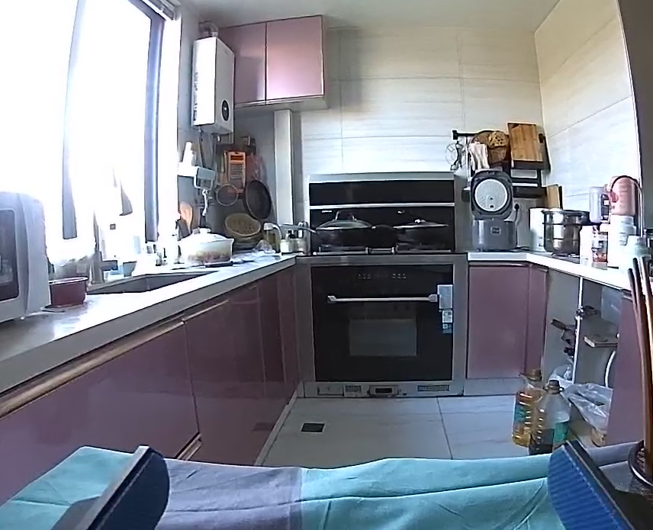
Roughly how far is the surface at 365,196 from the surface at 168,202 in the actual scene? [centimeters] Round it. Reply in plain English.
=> distance from the surface at 365,196 to the surface at 168,202 is roughly 116cm
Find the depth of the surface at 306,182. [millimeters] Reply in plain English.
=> The surface at 306,182 sits 2928mm from the camera.
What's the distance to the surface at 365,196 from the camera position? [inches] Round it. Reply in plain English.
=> The camera is separated from the surface at 365,196 by 111in.
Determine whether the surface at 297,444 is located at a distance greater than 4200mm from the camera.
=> No
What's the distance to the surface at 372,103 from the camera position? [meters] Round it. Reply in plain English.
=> The depth of the surface at 372,103 is 2.92m.
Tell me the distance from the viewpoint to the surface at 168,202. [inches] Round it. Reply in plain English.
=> The range from the camera to the surface at 168,202 is 92in.
